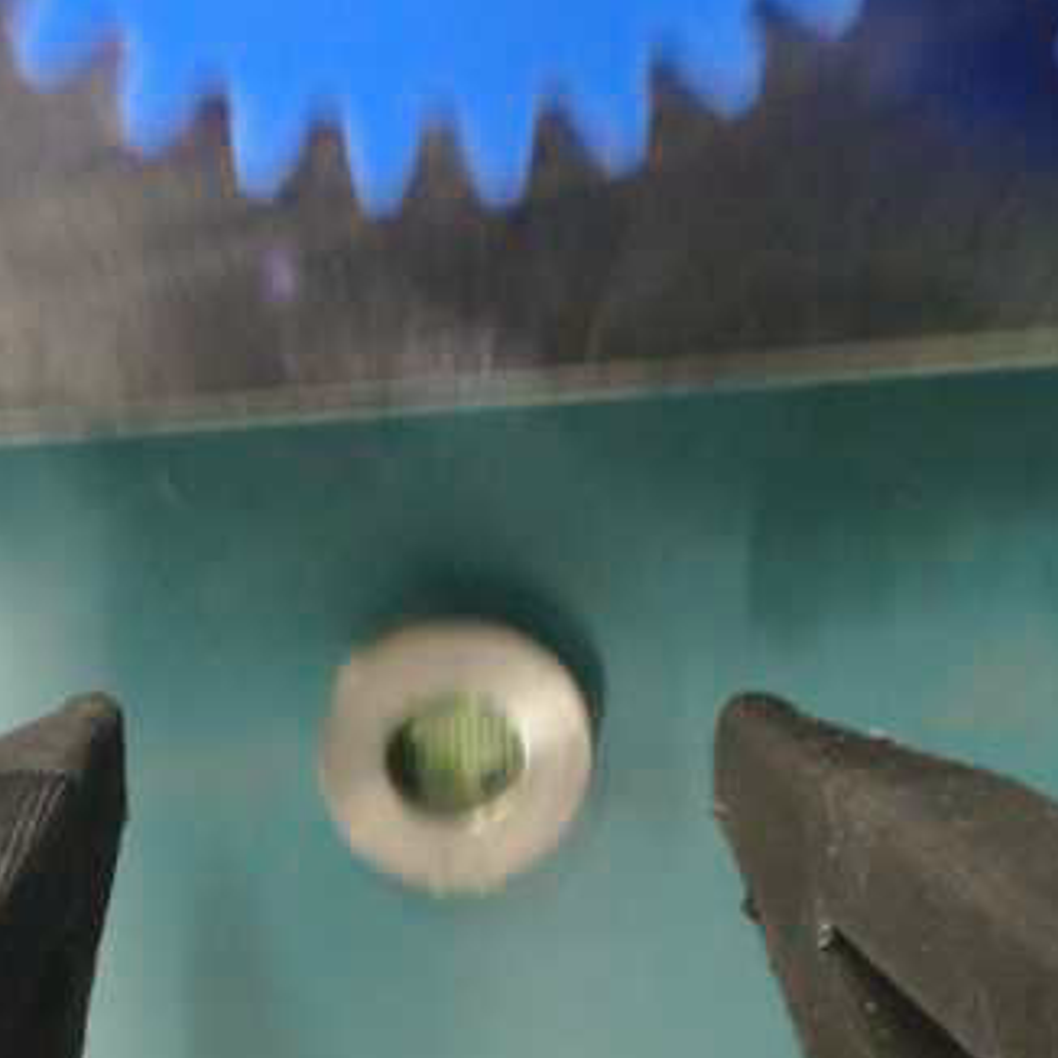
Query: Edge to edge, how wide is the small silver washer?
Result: 0.9in.
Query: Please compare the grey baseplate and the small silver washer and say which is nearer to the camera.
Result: The grey baseplate.
